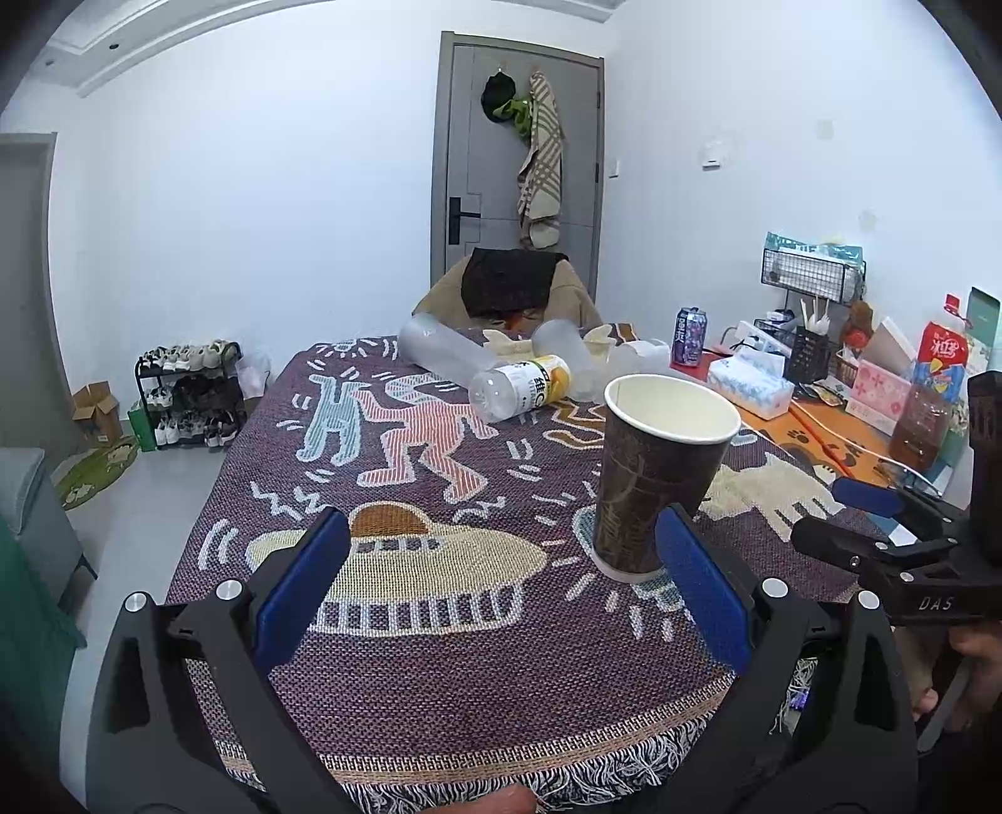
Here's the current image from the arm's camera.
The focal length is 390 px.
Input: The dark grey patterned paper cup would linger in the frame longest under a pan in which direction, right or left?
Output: Right
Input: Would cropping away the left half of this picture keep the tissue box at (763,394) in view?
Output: Yes
